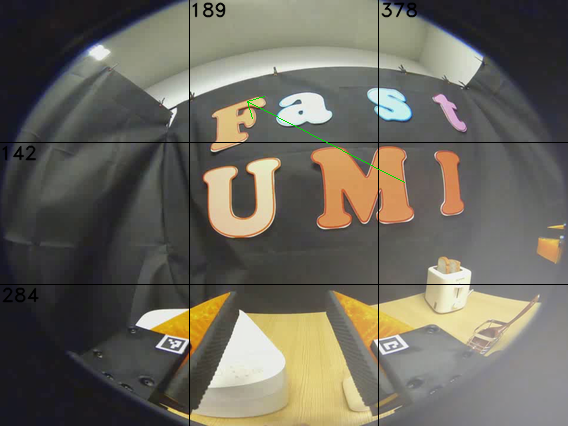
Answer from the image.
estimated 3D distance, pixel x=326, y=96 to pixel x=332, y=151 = 16 inches.
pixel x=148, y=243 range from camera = 27 inches.
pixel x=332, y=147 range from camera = 27 inches.
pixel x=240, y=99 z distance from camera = 35 inches.
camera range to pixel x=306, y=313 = 27 inches.
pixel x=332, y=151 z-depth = 27 inches.
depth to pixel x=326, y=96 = 30 inches.
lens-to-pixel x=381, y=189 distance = 25 inches.
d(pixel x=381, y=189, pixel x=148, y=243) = 40 inches.
